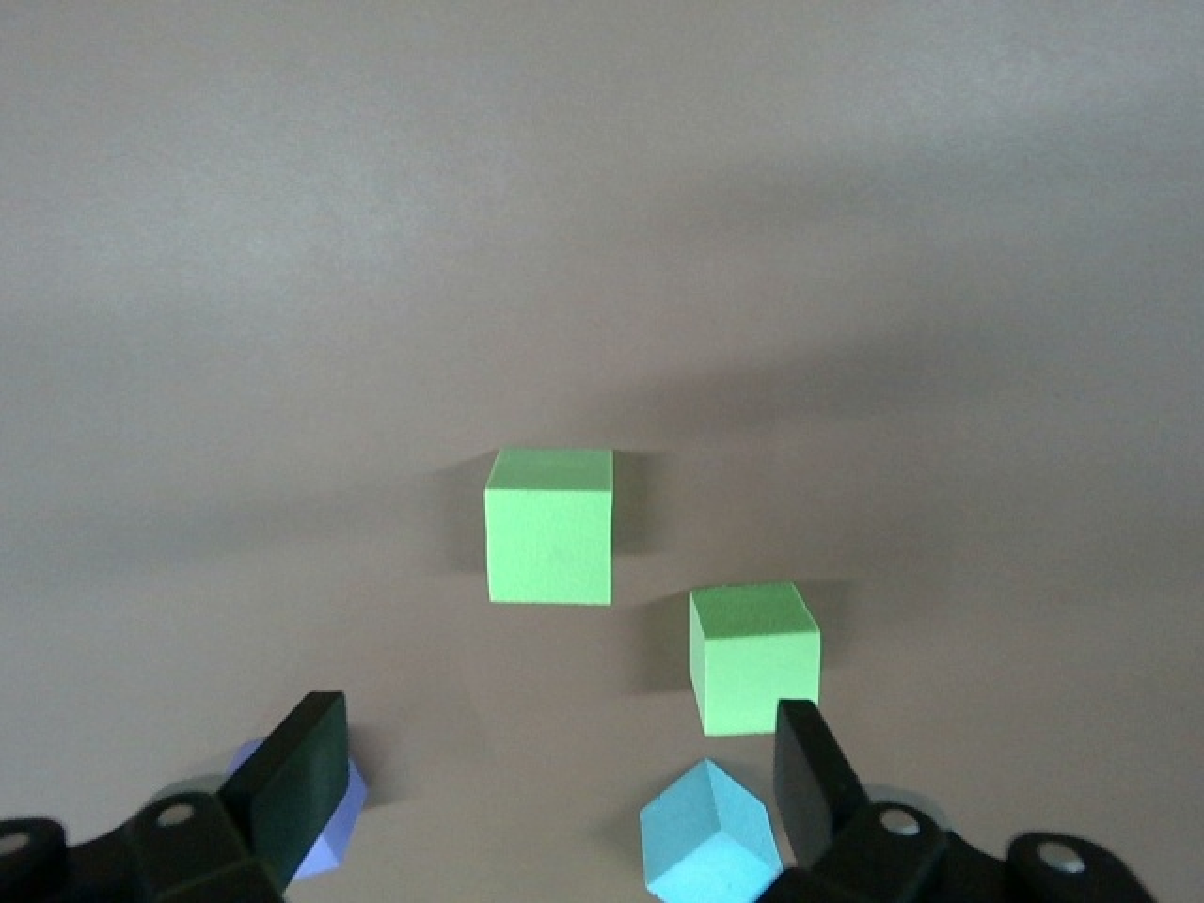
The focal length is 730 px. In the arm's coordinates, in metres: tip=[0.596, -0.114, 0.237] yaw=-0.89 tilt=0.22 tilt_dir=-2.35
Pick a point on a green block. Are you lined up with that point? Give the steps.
Green block: pixel (550, 497)
Where the gripper would land: (577, 440)
Gap right in the image ≈ -0.012 m
Gap up in the image ≈ -0.010 m
Image right, in the arm's axes = (cos(yaw), sin(yaw)) = (cos(-0.89), sin(-0.89)) = (0.629, -0.777)
Image up, in the arm's axes = (-sin(yaw), cos(yaw)) = (0.777, 0.629)
Move = gap right × image right + gap up × image up = -0.012 × (0.629, -0.777) + (-0.010) × (0.777, 0.629) = (-0.015, 0.003) m
New position = tip + move = (0.596, -0.114) + (-0.015, 0.003) = (0.581, -0.111) m
Length of the move = √((-0.015)² + 0.003²) = 0.015 m
Lined up (within 0.02 m)? 0.015 < 0.02, so yes
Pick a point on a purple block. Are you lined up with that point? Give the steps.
Purple block: pixel (328, 856)
Where the gripper would land: (577, 440)
Gap right in the image ≈ -0.147 m
Gap up in the image ≈ -0.228 m
Image right, in the arm's axes = (cos(yaw), sin(yaw)) = (cos(-0.89), sin(-0.89)) = (0.629, -0.777)
Image up, in the arm's axes = (-sin(yaw), cos(yaw)) = (0.777, 0.629)
Move = gap right × image right + gap up × image up = -0.147 × (0.629, -0.777) + (-0.228) × (0.777, 0.629) = (-0.270, -0.029) m
New position = tip + move = (0.596, -0.114) + (-0.270, -0.029) = (0.326, -0.143) m
Length of the move = √((-0.270)² + (-0.029)²) = 0.272 m
Lined up (within 0.02 m)? 0.272 ≥ 0.02, so no
